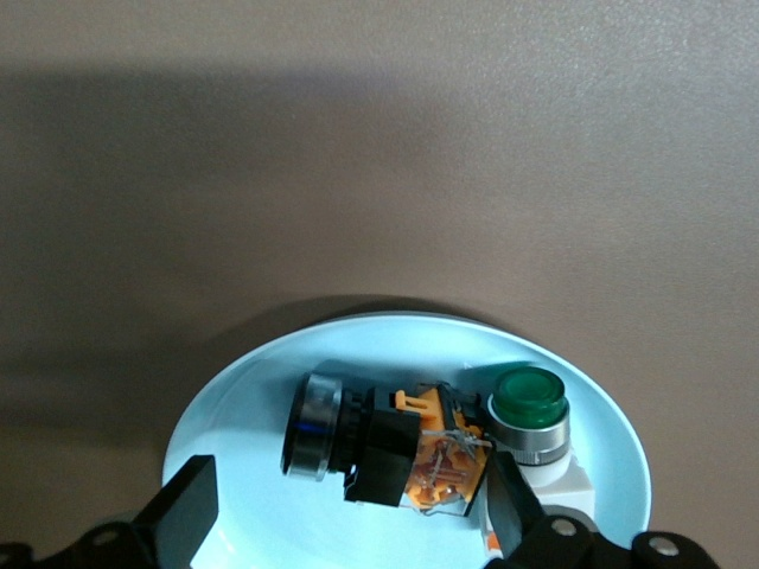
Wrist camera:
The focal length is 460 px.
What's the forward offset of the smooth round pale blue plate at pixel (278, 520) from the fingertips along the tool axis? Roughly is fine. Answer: ~3 cm.
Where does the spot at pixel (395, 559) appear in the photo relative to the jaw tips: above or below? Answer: Below.
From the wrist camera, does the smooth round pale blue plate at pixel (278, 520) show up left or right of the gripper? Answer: Left.
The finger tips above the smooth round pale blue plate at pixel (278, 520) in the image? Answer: Yes.
